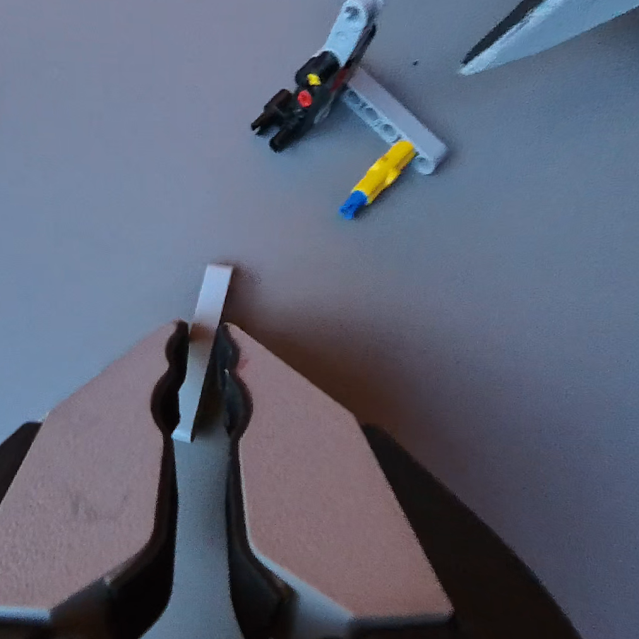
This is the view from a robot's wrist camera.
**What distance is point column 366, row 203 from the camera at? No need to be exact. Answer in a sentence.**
Point column 366, row 203 sits 18 centimetres from the camera.

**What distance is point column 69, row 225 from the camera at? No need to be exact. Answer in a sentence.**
Point column 69, row 225 sits 15 centimetres from the camera.

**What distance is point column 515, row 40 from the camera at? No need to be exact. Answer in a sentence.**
Point column 515, row 40 sits 15 centimetres from the camera.

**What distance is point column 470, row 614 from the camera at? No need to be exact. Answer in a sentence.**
Point column 470, row 614 sits 7 centimetres from the camera.

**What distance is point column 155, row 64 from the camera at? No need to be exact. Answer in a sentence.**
Point column 155, row 64 sits 17 centimetres from the camera.

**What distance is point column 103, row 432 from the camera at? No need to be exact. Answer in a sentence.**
Point column 103, row 432 sits 8 centimetres from the camera.

